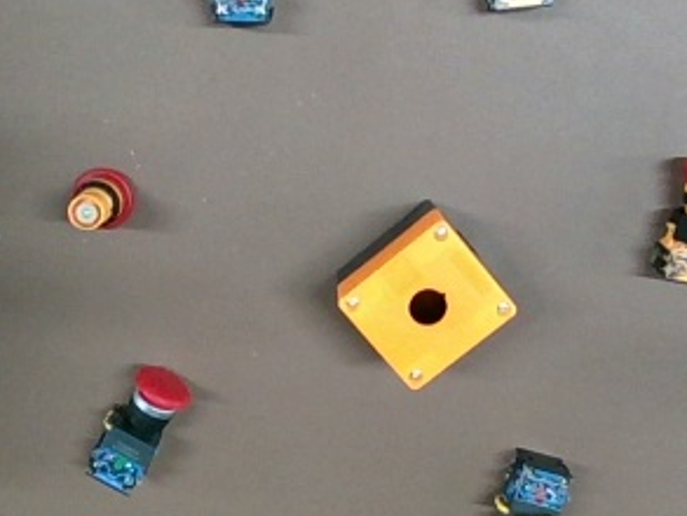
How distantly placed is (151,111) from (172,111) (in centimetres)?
1.3

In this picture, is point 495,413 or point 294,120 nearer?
point 294,120

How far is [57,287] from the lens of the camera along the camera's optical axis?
1.883 feet

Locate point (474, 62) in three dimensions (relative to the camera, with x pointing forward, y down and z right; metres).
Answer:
(0.546, -0.118, 0.079)

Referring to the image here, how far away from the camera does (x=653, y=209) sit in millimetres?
574

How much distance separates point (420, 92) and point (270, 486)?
279 millimetres

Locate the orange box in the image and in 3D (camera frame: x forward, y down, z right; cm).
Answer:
(425, 296), at (52.9, 2.2, 4.7)

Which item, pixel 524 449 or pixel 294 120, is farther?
pixel 524 449

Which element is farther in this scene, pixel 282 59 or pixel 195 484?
pixel 195 484

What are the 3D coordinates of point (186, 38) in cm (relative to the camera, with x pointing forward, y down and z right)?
(53.7, -13.1, -9.4)

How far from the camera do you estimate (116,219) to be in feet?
1.79

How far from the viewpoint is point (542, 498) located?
0.59 m

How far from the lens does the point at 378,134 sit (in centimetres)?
55.6

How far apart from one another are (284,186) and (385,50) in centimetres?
10.3

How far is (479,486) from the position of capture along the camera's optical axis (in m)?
0.62

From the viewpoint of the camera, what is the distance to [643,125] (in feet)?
1.84

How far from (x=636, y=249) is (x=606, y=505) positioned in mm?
180

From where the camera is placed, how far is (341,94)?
0.55m
